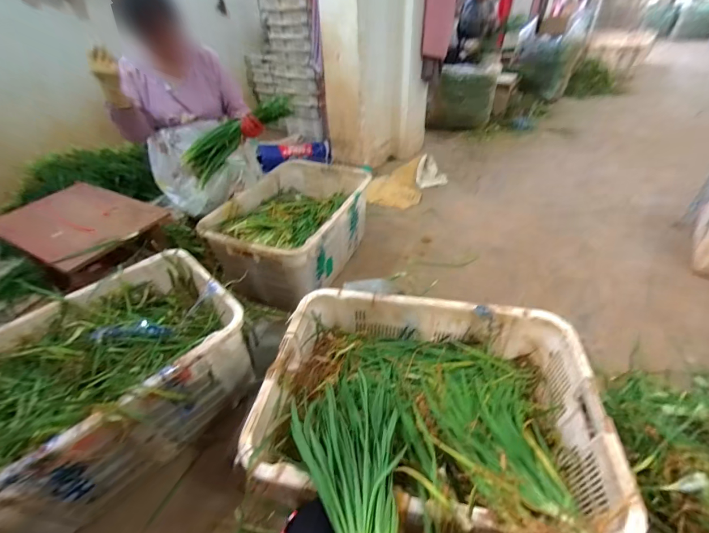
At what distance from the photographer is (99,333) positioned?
3.149ft

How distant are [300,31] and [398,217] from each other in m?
1.641

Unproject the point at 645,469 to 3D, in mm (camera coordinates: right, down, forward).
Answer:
(628, 437, 713)

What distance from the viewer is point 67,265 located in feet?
3.892

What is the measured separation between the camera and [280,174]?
169.5 centimetres

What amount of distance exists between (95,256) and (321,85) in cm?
184.1

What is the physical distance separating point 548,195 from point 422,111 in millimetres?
1070

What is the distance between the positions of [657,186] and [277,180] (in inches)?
92.26

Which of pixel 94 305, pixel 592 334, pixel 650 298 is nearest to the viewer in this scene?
pixel 94 305

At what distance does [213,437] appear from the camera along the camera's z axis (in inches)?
41.17

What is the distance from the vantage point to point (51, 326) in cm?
109.5

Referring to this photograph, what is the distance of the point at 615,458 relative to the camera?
567 millimetres

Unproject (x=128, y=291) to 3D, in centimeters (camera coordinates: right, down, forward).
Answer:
(-78.1, 8.7, 114.5)

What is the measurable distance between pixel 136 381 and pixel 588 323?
1458mm

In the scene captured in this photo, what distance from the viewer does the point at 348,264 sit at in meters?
1.560

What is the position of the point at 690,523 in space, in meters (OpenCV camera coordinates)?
(0.632, 0.482, 0.622)

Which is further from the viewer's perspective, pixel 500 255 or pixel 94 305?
pixel 500 255

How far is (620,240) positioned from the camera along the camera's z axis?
1621mm

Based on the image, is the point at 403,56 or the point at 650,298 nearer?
the point at 650,298

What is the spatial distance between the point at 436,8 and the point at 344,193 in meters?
1.428

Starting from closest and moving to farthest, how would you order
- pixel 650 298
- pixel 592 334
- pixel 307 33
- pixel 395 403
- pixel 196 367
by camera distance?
pixel 395 403 < pixel 196 367 < pixel 592 334 < pixel 650 298 < pixel 307 33

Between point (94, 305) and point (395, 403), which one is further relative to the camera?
point (94, 305)

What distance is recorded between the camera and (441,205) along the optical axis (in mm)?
1955
